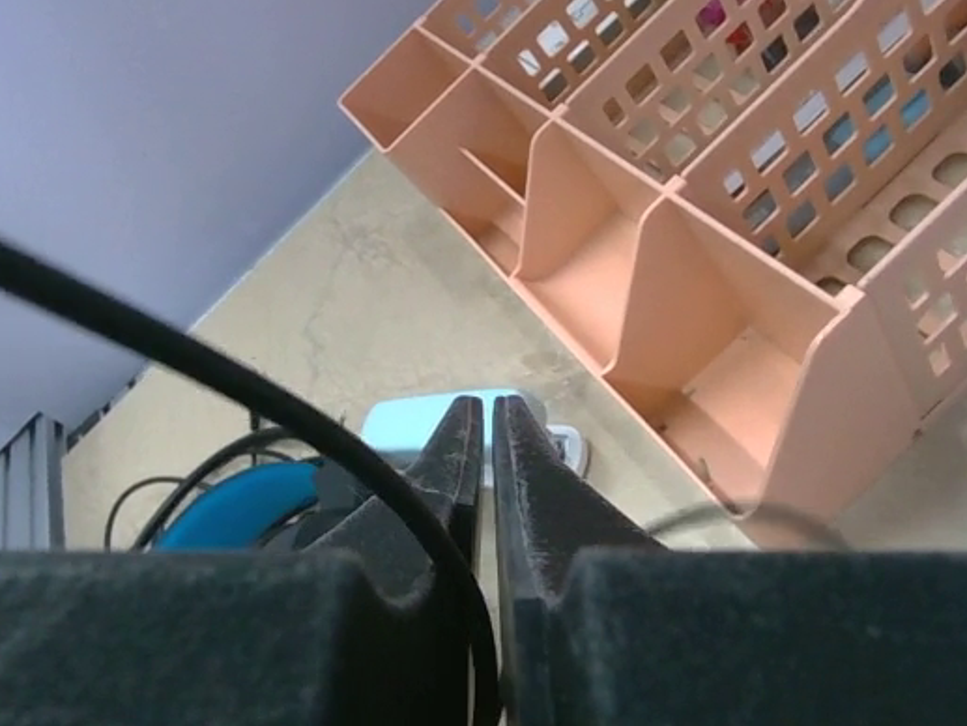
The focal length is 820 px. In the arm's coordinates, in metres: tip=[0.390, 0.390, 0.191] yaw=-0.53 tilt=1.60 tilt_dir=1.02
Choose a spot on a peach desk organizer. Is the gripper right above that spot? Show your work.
Peach desk organizer: pixel (769, 191)
Spot straight below the gripper: (790, 674)
Offset right in the picture ~ 0.047 m (measured parallel to the ground, though from here the point appears left of the landing spot)
Offset up in the picture ~ 0.154 m
Picture right, in the arm's axes = (cos(yaw), sin(yaw)) = (cos(-0.53), sin(-0.53)) = (0.863, -0.506)
Picture up, in the arm's axes = (-sin(yaw), cos(yaw)) = (0.506, 0.863)
Move = offset right * picture right + offset up * picture up = 0.047 * (0.863, -0.506) + 0.154 * (0.506, 0.863) = (0.118, 0.109) m
Goal = tip + move = (0.390, 0.390) + (0.118, 0.109) = (0.508, 0.499) m
Length of the move = sqrt(0.118**2 + 0.109**2) = 0.161 m
Lined up (within 0.02 m)? 0.161 >= 0.02, so no
